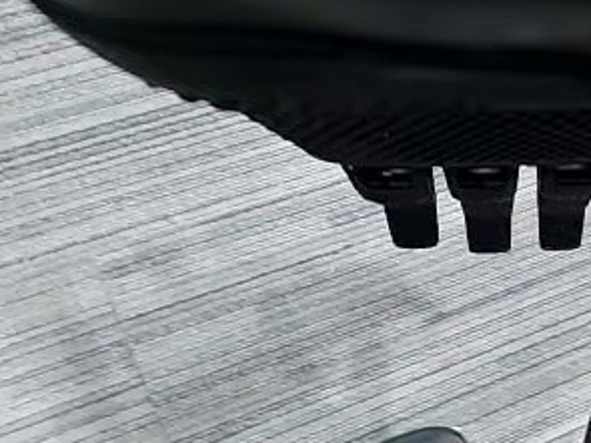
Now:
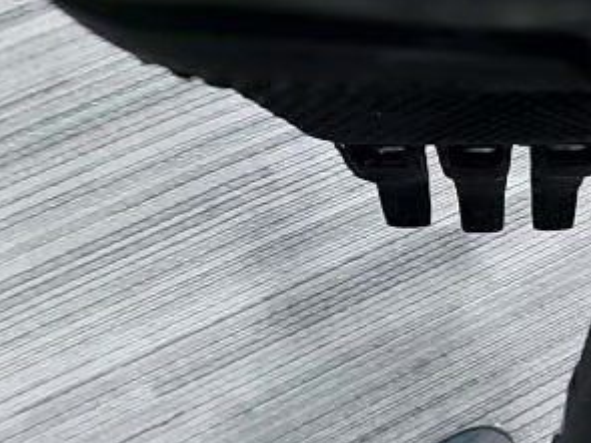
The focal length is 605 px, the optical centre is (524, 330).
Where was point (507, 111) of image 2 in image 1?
on the gripper
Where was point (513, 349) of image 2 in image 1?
out of view
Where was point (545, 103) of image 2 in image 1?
on the gripper
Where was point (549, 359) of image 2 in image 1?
out of view
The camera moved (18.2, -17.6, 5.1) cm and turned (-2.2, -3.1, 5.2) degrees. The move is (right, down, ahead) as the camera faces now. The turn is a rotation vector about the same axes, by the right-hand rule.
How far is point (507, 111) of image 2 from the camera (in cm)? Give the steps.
In image 1: it moves with the camera, so can't triangulate
Depth by eye ≈ 8.0 cm
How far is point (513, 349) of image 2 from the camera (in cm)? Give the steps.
In image 1: out of view, so can't triangulate
Depth by eye ≈ 60.2 cm
